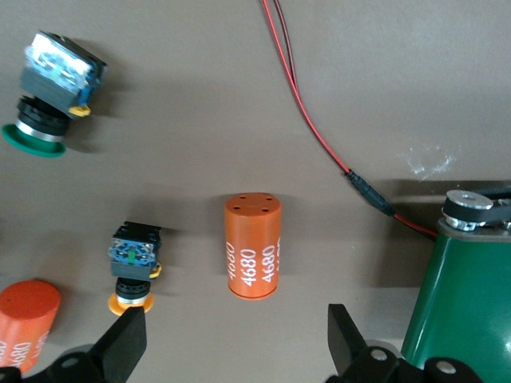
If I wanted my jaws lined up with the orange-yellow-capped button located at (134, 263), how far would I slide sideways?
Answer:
9.3 cm left.
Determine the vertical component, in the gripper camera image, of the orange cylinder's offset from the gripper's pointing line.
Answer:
1.5 cm up.
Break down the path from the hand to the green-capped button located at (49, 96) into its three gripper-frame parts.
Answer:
12.8 cm left, 12.4 cm up and 5.0 cm forward.
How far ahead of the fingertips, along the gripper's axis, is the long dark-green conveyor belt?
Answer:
7.1 cm.
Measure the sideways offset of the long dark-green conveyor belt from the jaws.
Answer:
17.0 cm right.
